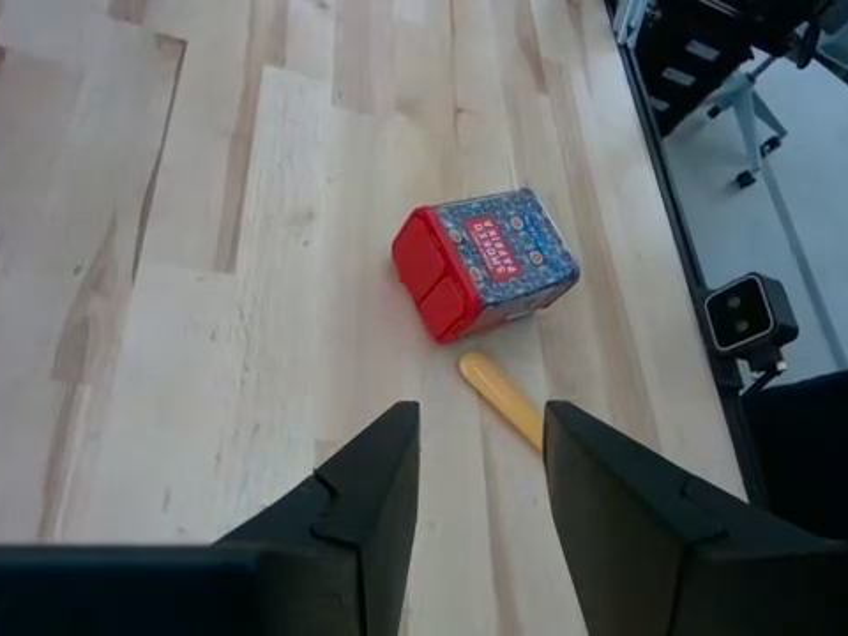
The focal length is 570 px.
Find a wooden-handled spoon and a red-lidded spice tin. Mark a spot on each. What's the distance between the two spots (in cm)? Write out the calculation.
Wooden-handled spoon: pixel (504, 398), depth ≈ 30.9 cm
Red-lidded spice tin: pixel (481, 265), depth ≈ 29.2 cm
Difference across the image ≈ 7.1 cm
Depth difference = 30.9 - 29.2 = 1.7 cm
Straight-line distance = √(difference across the image² + depth difference²) = √(7.1² + 1.7²) = 7.3 cm
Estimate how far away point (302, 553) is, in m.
0.04
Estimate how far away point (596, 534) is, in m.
0.08
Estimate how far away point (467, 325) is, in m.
0.29
